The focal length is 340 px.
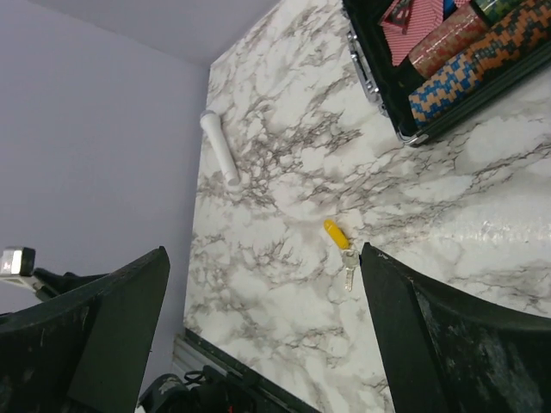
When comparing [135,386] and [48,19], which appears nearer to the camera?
[135,386]

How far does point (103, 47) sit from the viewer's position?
2.675ft

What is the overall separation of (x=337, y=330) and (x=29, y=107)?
772 millimetres

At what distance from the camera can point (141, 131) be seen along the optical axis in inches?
33.69

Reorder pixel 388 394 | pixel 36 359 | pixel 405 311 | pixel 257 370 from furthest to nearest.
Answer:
pixel 257 370, pixel 388 394, pixel 405 311, pixel 36 359

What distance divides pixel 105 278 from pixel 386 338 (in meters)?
0.096

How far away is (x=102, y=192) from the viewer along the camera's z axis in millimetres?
796

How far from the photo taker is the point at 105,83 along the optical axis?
2.666 ft

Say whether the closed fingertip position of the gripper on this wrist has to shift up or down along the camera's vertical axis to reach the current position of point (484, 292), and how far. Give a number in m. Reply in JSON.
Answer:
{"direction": "down", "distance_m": 0.059}

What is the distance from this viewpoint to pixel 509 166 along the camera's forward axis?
308 mm

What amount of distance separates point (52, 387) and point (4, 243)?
2.605 ft

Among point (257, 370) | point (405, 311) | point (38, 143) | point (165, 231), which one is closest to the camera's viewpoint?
point (405, 311)

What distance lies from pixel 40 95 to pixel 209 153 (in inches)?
15.17

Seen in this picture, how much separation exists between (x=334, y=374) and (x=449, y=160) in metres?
0.303

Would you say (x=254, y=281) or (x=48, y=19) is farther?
(x=48, y=19)

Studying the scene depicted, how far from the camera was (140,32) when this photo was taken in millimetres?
825

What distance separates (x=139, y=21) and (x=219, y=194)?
1.481 feet

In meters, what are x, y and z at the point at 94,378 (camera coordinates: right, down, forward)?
(-0.048, 0.045, 0.088)

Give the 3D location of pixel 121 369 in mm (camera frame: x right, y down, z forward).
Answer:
(-48, 50, 103)

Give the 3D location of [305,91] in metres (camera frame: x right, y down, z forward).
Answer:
(0.046, -0.198, 0.574)

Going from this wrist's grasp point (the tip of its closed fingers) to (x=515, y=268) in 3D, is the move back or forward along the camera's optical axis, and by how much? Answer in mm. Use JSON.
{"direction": "forward", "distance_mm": 145}

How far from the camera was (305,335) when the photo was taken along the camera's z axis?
0.495 m

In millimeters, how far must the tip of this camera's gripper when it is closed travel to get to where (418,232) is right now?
277

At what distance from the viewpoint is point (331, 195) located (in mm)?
490

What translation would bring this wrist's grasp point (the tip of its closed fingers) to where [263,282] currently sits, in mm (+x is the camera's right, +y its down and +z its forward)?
(-19, 111, 447)

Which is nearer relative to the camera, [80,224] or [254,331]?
[254,331]

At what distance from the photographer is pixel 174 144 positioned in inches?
35.54
